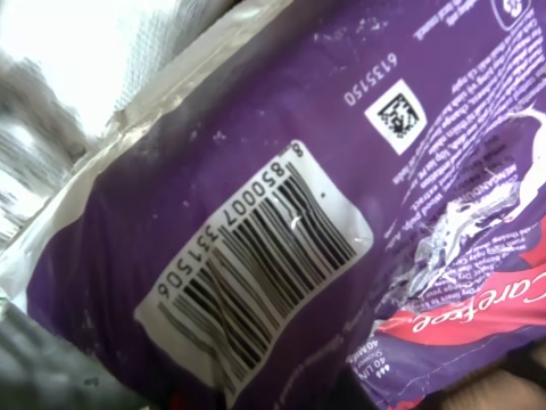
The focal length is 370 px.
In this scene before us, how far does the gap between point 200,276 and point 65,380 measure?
17.0 centimetres

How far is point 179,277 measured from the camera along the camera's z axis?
7.3 cm

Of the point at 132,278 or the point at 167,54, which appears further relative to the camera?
the point at 167,54

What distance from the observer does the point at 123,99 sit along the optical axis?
124 millimetres

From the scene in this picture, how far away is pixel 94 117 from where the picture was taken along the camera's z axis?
0.124 m

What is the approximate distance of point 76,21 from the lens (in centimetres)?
10.7

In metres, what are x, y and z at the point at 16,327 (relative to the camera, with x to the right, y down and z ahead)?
(-0.126, 0.060, 0.175)

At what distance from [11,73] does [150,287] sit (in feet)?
0.295

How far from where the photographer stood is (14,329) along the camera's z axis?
175mm

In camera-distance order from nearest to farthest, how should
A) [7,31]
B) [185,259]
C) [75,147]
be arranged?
[185,259]
[7,31]
[75,147]

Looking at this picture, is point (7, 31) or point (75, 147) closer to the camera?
point (7, 31)

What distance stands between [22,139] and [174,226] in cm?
8.6

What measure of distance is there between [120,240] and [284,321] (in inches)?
1.47

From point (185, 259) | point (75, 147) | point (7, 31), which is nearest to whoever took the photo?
point (185, 259)

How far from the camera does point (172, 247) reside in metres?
0.073

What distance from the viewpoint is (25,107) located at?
0.117 m

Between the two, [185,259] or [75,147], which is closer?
[185,259]

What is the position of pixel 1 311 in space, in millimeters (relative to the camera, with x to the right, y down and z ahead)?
(-127, 50, 167)

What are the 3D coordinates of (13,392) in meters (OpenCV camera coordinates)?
(-0.130, 0.094, 0.178)

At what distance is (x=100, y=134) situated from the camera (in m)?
0.127

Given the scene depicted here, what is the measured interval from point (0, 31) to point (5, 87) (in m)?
0.017

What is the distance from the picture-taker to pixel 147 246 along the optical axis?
0.241 feet
